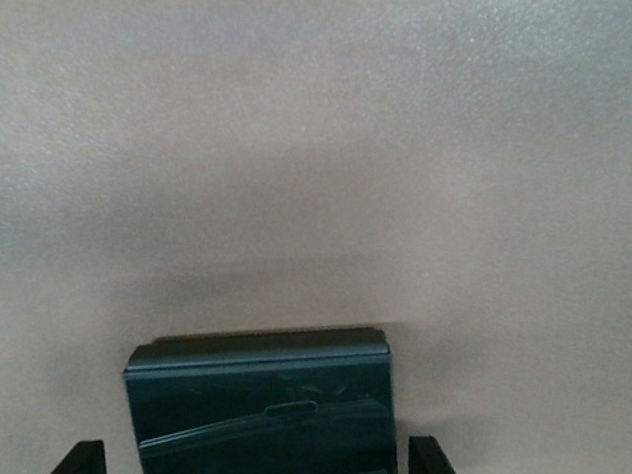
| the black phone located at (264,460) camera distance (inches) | 5 |
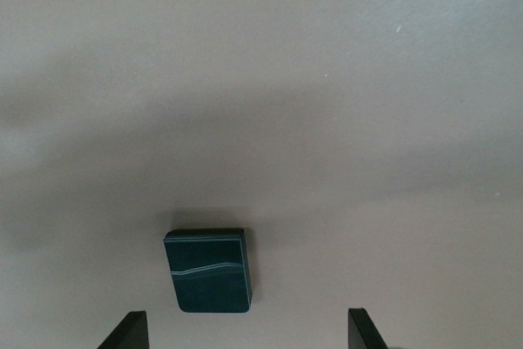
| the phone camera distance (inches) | 12 |
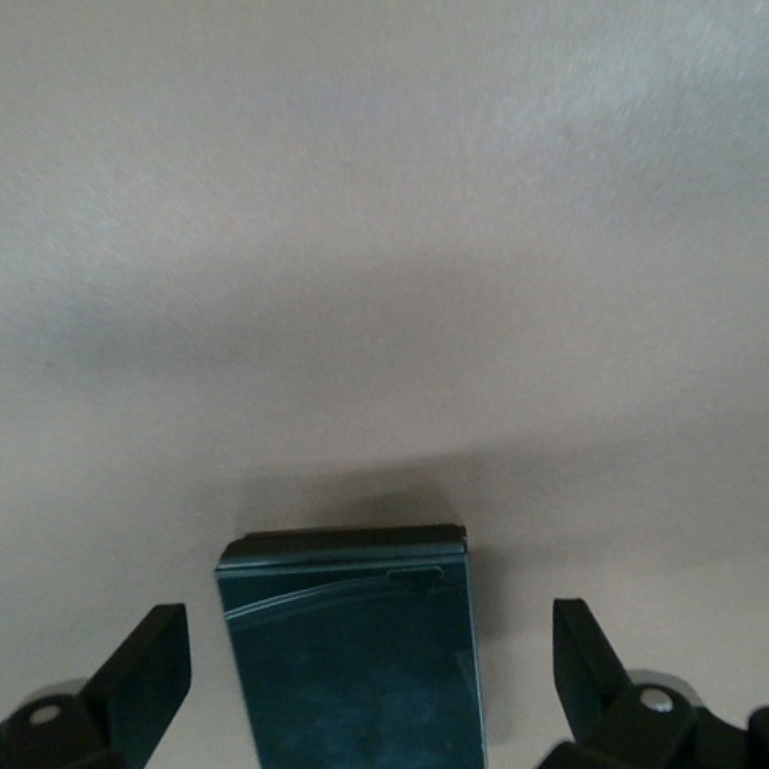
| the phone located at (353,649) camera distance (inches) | 7 |
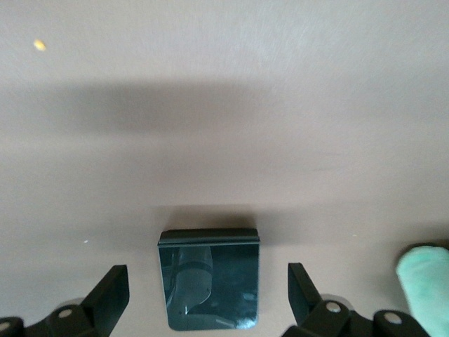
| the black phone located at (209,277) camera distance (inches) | 7 |
